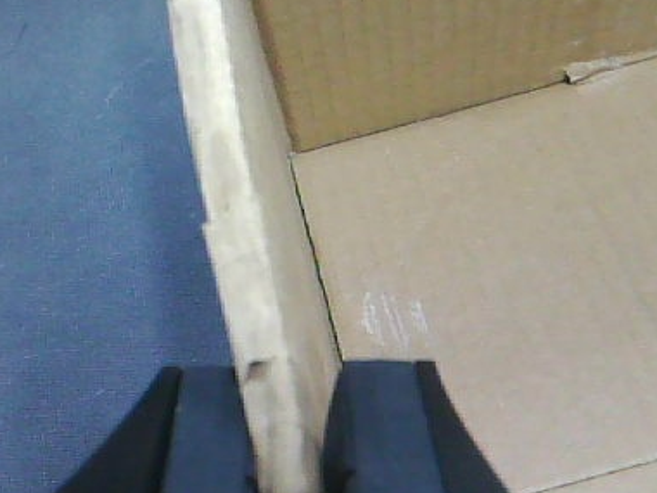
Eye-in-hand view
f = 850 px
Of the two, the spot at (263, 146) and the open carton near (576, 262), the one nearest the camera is the spot at (263, 146).
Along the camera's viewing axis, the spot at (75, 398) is 20.1 inches out.
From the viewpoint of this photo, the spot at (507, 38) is 12.4 inches away.
